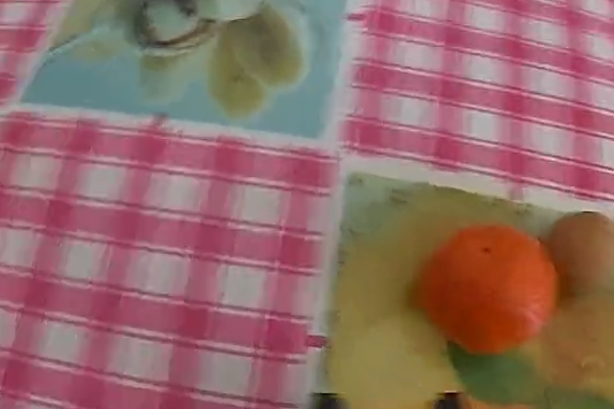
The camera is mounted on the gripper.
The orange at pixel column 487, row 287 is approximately 3.7 cm in width.
